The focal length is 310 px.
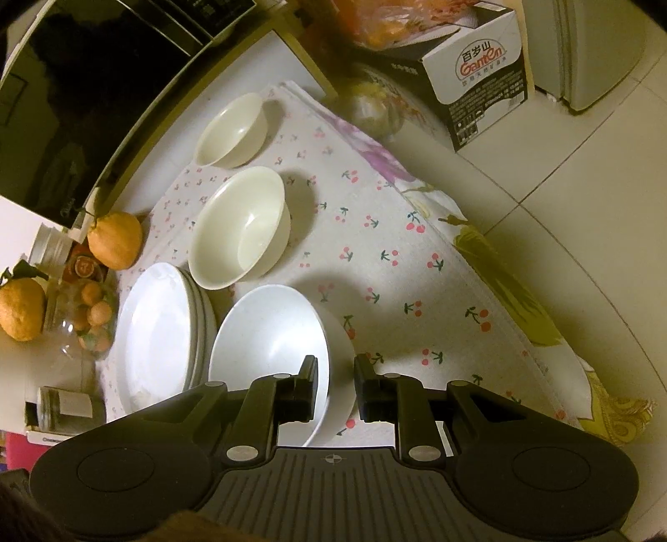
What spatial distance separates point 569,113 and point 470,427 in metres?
0.722

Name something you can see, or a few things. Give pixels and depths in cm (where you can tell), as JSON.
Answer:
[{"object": "larger cream bowl", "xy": [241, 229], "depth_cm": 29.5}, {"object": "white bowl", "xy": [271, 355], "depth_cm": 20.2}, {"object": "dark appliance", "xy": [84, 83]}, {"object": "small cream bowl", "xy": [231, 131], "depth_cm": 36.0}, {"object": "cardboard box", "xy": [480, 71], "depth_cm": 40.3}, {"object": "large orange citrus fruit", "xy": [114, 239], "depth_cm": 37.7}]

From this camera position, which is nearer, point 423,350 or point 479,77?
point 423,350

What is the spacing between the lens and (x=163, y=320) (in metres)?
0.309

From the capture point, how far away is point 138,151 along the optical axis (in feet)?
1.271

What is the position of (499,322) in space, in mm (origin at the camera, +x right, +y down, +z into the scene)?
(96, 20, 163)

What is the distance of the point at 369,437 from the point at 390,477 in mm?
143

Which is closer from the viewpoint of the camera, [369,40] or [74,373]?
[74,373]

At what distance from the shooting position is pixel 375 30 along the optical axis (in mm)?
392

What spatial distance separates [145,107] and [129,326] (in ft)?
0.947

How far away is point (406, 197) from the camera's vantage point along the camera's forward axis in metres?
0.218

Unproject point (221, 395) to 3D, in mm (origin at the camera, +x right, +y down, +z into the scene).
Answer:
(-32, 31, 81)

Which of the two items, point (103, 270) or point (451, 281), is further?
point (103, 270)

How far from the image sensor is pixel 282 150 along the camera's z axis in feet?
1.021

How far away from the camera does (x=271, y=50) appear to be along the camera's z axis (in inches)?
14.47

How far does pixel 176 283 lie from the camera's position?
292 mm

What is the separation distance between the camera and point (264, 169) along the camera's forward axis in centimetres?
25.0

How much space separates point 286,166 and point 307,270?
0.127 m
